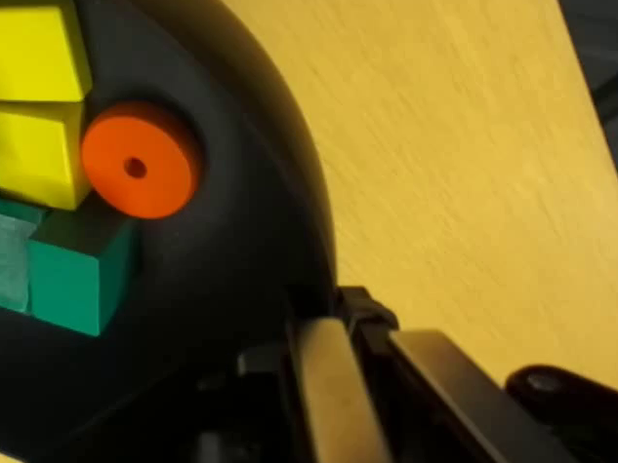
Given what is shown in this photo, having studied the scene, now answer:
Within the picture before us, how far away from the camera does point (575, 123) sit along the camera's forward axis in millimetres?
412

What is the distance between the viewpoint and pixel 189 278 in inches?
8.64

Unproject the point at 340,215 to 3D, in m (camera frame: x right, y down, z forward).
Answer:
(0.016, -0.008, 0.390)

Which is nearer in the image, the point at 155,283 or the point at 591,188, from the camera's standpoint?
the point at 155,283

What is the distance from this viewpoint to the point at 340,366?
0.395 ft

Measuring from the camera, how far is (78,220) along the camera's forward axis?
205 millimetres

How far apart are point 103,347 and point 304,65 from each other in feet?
0.49

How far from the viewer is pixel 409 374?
132 mm

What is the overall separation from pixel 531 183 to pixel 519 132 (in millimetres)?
49

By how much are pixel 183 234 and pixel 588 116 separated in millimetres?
276

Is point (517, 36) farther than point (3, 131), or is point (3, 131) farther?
point (517, 36)

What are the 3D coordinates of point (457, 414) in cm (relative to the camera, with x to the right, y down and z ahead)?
(2.2, 2.8, 11.2)

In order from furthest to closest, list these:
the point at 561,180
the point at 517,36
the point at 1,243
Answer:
the point at 561,180
the point at 517,36
the point at 1,243

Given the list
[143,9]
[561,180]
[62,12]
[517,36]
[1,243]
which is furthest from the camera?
[561,180]

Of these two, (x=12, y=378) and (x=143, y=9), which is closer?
(x=143, y=9)

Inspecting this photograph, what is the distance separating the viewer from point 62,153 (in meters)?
0.19

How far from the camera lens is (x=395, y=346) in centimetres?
13.8

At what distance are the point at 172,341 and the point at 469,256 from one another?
11.18 inches

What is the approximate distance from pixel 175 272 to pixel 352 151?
159mm

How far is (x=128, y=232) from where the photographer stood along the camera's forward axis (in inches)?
8.38

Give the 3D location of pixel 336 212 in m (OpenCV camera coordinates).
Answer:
(0.013, -0.010, 0.386)

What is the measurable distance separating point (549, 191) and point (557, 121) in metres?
0.06

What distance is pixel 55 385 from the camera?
226 mm
